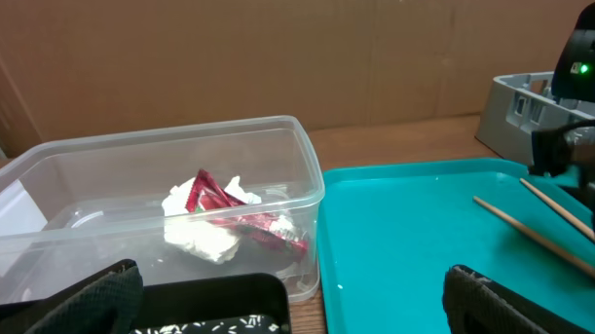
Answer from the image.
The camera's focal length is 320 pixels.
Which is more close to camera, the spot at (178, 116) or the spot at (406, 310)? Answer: The spot at (406, 310).
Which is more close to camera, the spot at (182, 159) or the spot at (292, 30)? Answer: The spot at (182, 159).
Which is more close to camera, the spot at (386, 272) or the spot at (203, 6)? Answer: The spot at (386, 272).
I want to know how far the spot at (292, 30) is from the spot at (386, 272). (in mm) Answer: Approximately 413 mm.
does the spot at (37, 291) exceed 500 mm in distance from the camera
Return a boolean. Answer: False
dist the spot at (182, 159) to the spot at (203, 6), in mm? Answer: Approximately 270 mm.
